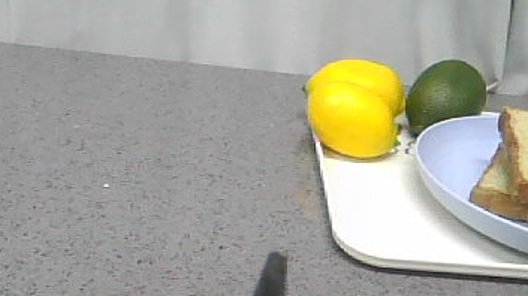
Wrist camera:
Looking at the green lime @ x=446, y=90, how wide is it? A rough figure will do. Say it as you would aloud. Seventy-two millimetres.
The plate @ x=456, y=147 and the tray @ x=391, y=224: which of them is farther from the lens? The plate.
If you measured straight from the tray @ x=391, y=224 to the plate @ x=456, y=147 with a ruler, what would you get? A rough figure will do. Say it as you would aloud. One hundred thirty-nine millimetres.
